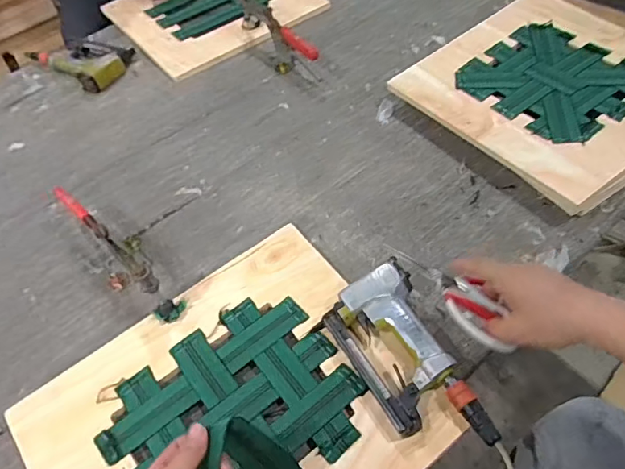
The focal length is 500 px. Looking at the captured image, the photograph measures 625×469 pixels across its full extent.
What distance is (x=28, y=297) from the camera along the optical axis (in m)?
0.82

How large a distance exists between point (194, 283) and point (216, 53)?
1.949 ft

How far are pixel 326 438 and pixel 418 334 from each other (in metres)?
0.16

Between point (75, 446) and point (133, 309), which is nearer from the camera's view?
point (75, 446)

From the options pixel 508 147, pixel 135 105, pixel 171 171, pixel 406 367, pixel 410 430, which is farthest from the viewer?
pixel 135 105

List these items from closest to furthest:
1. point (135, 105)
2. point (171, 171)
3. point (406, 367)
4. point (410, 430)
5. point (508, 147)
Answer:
point (410, 430) < point (406, 367) < point (508, 147) < point (171, 171) < point (135, 105)

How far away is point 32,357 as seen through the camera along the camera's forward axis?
745 millimetres

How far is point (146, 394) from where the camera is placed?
0.66m

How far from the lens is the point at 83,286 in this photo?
2.667 feet

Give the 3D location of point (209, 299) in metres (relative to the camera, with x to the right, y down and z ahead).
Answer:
(-0.142, 0.093, 0.731)

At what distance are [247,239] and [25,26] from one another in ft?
5.16

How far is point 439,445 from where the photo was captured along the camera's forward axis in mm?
532

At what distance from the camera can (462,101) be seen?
0.83 metres

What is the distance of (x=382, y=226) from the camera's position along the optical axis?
2.490 feet

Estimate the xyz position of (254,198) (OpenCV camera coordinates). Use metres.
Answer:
(-0.092, -0.058, 0.856)

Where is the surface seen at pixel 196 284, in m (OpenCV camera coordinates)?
(-0.164, 0.074, 0.755)

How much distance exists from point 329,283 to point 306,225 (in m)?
0.13

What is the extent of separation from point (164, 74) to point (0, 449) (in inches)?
29.97

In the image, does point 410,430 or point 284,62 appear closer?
point 410,430

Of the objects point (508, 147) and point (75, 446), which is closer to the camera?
point (75, 446)

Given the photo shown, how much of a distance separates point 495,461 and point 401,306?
55.8 cm

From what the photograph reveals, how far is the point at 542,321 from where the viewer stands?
45.4 cm

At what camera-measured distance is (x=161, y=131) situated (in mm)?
1016
